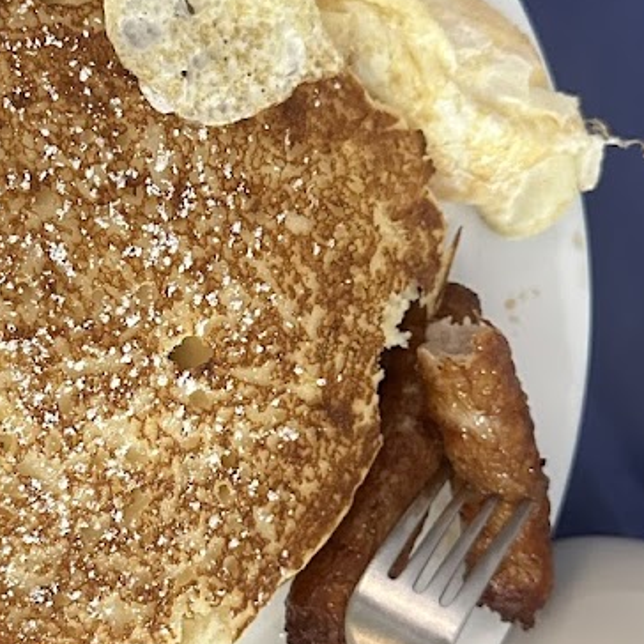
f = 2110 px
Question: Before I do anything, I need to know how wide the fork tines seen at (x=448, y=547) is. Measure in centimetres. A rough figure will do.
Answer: 3 centimeters.

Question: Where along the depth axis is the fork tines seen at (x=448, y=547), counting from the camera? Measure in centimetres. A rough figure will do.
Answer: 46 centimeters.

